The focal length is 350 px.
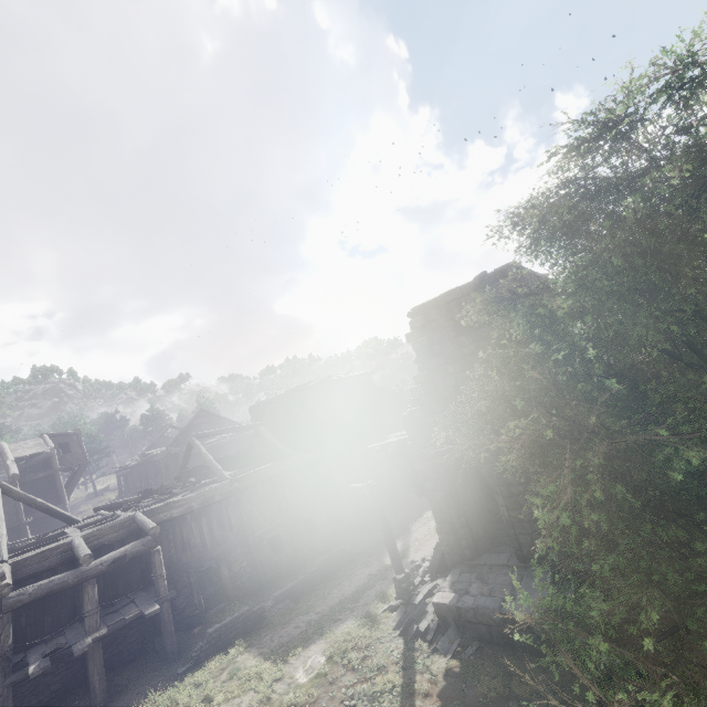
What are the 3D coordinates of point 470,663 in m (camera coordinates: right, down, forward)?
(3.28, 8.72, 9.95)

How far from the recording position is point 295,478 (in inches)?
875

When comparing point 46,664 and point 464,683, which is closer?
point 464,683

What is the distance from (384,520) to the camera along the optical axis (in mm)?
13727

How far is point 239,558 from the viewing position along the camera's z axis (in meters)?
18.5

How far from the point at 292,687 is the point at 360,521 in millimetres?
15167

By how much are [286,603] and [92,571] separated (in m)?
7.86

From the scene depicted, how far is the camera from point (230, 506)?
19188 millimetres

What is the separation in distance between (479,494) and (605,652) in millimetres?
12187

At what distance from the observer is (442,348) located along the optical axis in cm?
1309

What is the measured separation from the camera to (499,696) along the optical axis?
8.70 m

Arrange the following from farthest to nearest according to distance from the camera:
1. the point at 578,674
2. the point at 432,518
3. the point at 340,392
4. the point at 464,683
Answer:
1. the point at 340,392
2. the point at 432,518
3. the point at 464,683
4. the point at 578,674

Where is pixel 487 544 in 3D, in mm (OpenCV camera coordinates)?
(5206, 7391, 13711)

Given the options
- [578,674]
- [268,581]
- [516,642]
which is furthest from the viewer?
[268,581]

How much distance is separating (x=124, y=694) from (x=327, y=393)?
718 inches

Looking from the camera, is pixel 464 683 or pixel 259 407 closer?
pixel 464 683

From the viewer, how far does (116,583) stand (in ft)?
49.5

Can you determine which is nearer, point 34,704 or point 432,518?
point 34,704

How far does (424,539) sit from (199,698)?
1209 cm

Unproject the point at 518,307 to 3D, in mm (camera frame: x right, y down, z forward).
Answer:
(2925, -812, 6262)

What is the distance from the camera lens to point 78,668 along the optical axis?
44.5ft

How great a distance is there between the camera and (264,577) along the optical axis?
18938 mm

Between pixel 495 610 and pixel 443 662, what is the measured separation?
2.10 m
